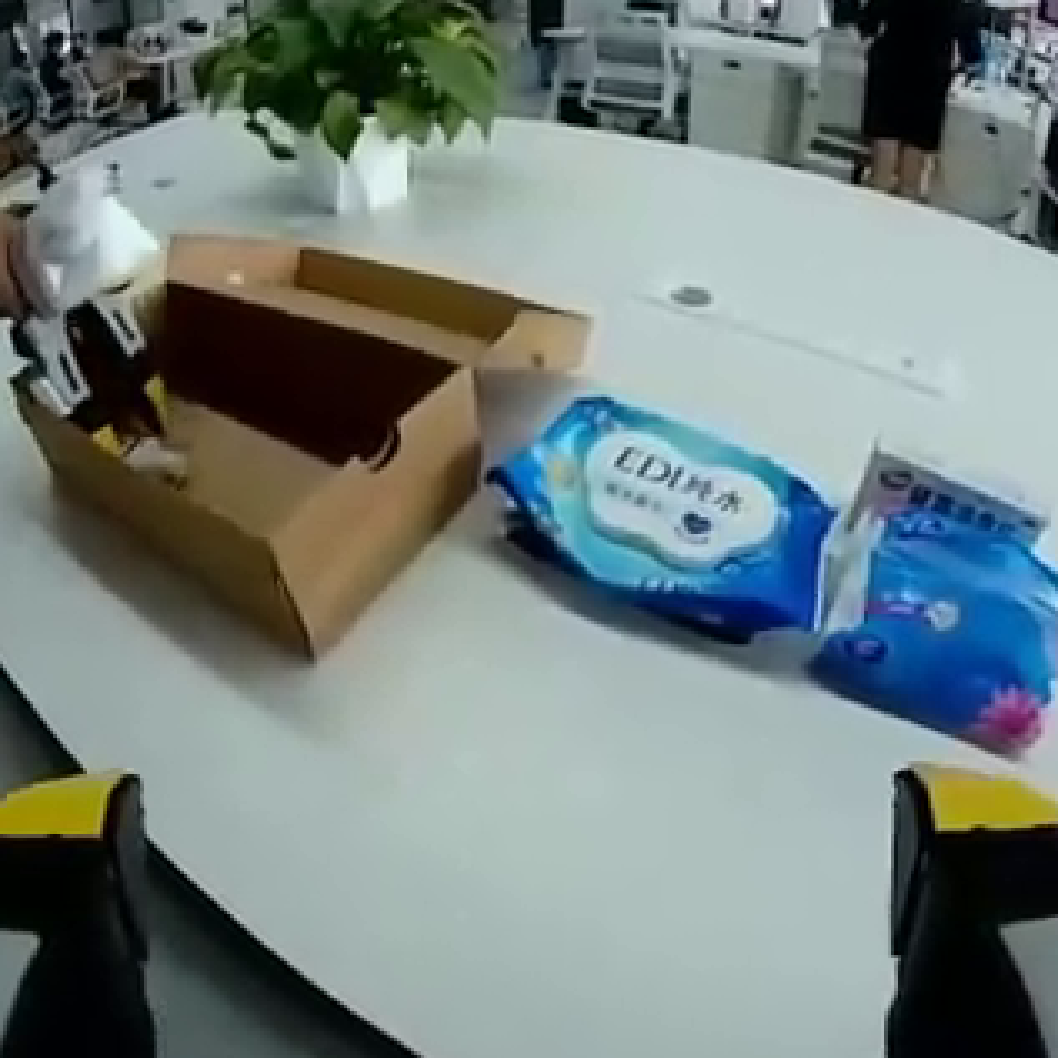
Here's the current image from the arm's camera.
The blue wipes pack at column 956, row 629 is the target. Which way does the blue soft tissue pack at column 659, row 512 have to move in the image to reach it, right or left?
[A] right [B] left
[A] right
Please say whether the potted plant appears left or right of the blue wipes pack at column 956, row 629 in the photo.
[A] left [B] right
[A] left
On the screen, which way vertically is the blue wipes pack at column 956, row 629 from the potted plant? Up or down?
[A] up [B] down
[B] down
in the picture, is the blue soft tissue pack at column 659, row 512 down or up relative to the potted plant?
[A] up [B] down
[B] down
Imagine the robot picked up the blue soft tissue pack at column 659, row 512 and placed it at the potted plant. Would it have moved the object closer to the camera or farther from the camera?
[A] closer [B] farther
[B] farther
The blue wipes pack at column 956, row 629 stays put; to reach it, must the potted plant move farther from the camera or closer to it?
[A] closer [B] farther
[A] closer
